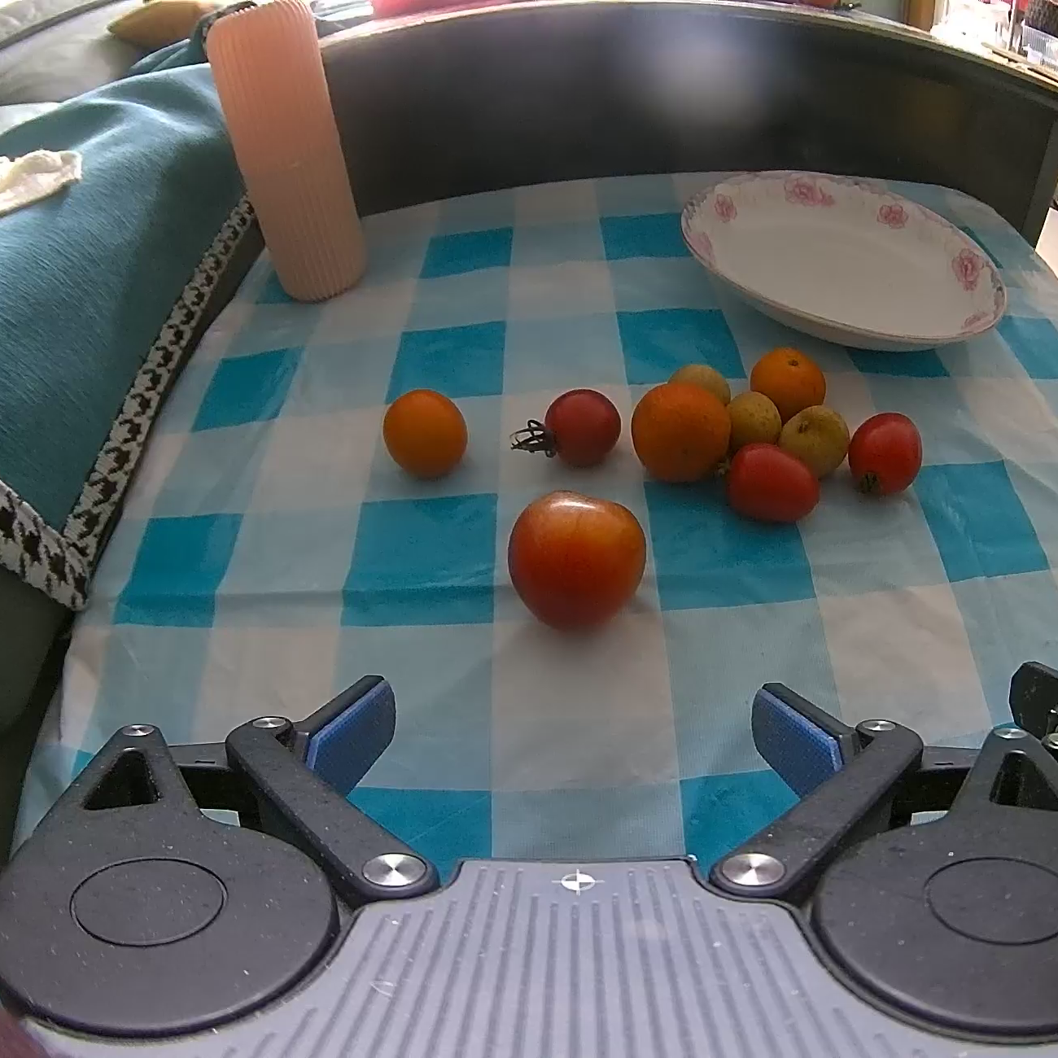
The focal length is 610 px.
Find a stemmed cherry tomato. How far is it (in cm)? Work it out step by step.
Location: (580, 427)
Edge pixels: (559, 458), (580, 389)
Size in pixels = √((580 - 559)² + (458 - 389)²) = 72 px
Actual size ≈ 2.7 cm
Depth = focal length × actual size / size in pixels = 610 × 2.7 / 72 = 22.9 cm
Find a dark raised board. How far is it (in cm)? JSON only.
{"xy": [662, 99], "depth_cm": 32.3}
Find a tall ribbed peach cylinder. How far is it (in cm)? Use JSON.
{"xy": [287, 148], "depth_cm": 23.9}
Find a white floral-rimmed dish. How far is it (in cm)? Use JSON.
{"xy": [844, 259], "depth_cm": 30.3}
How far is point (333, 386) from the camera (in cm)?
27.7
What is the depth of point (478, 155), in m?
0.356
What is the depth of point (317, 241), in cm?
29.2
